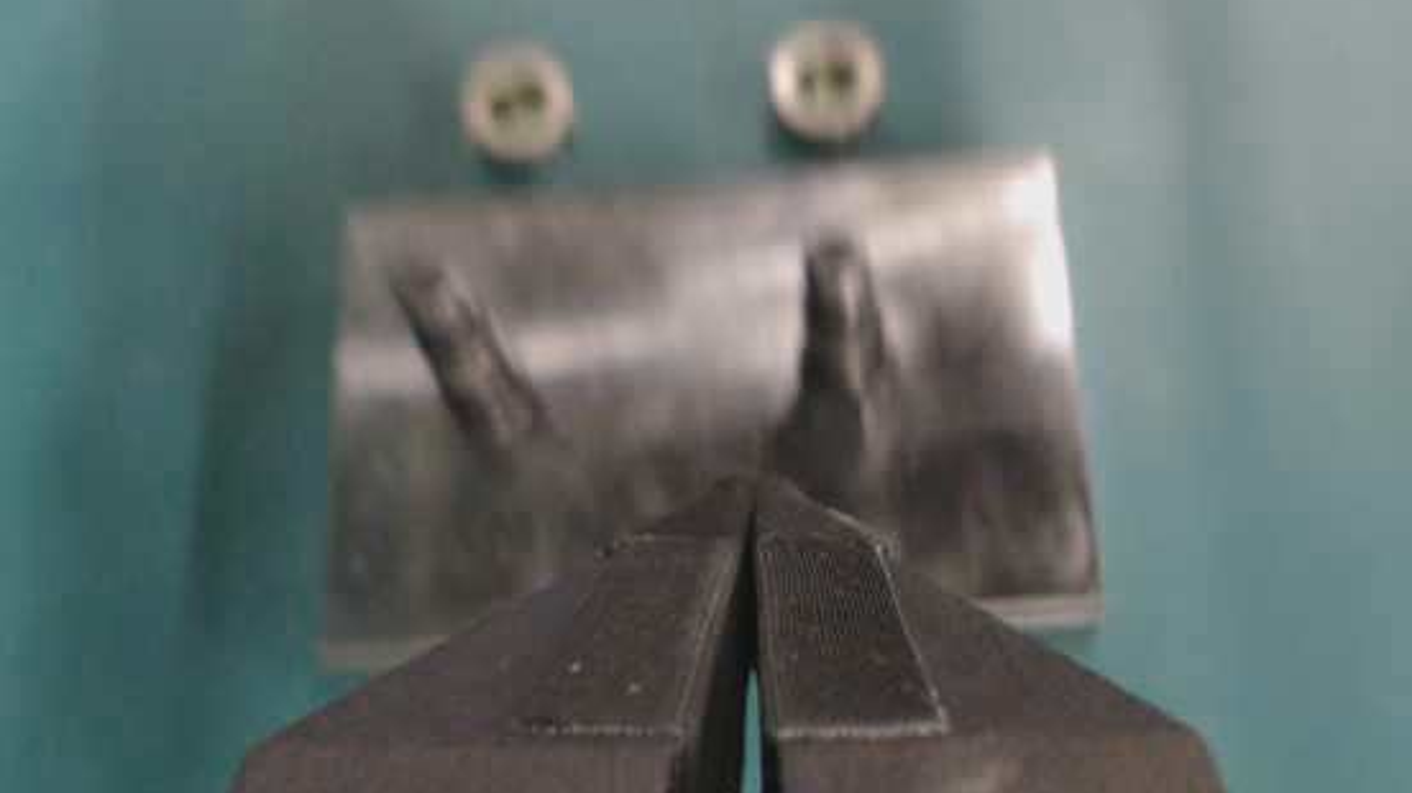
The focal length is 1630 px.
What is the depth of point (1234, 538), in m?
0.326
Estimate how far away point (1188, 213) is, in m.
0.355
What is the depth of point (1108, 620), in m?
0.322
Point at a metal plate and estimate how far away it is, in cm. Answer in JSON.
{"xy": [845, 328], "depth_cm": 28.3}
